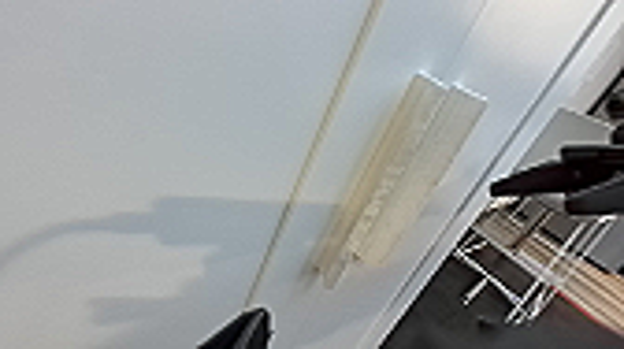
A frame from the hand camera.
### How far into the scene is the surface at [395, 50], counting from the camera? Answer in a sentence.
That's 23.4cm.

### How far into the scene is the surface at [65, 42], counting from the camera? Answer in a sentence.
That's 13.2cm.

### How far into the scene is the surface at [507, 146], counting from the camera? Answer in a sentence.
That's 50.4cm.

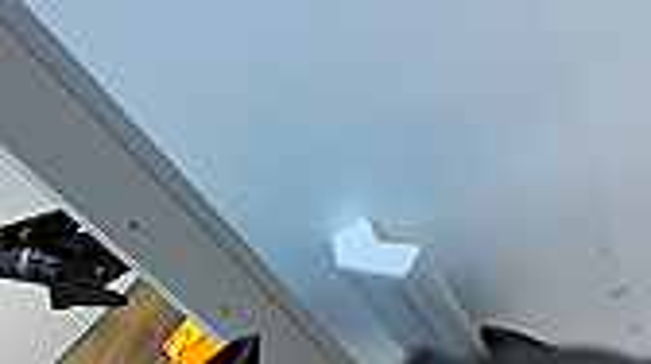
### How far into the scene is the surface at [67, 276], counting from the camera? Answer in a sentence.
That's 37.7cm.

